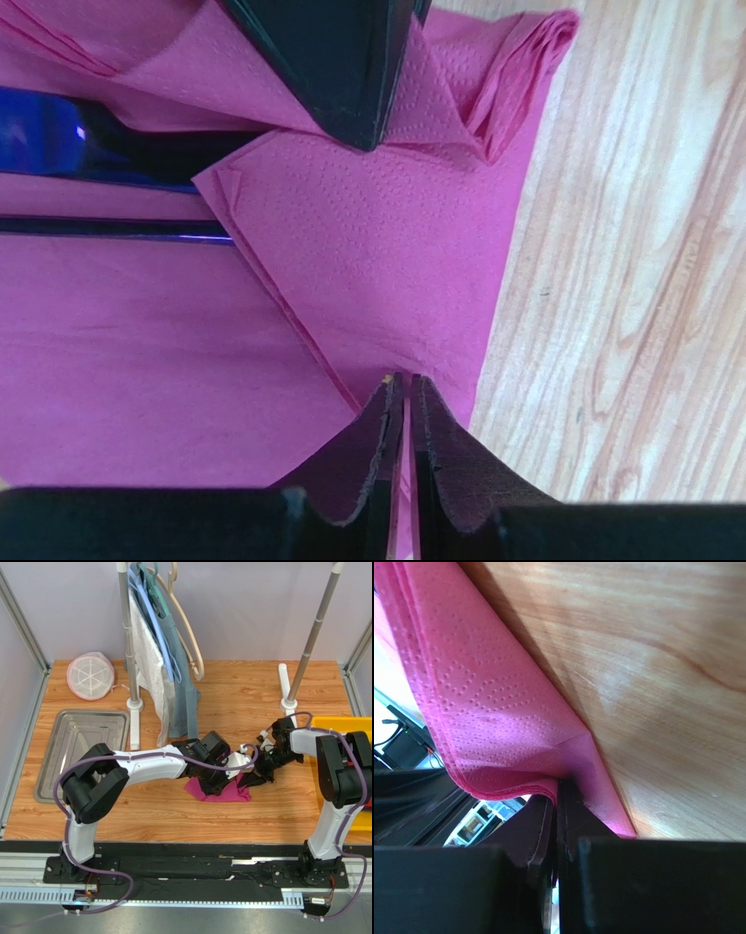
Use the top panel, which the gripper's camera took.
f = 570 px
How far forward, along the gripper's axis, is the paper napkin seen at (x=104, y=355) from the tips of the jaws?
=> 0.7 cm
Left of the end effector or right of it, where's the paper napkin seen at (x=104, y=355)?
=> left
